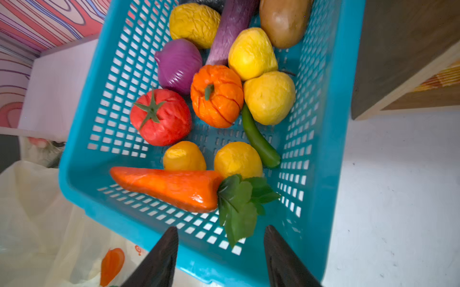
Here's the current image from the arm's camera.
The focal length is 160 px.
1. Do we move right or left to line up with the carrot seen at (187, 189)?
left
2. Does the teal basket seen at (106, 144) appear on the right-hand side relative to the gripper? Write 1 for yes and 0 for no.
0
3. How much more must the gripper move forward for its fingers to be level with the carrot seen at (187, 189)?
52 mm
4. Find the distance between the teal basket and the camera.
211 mm
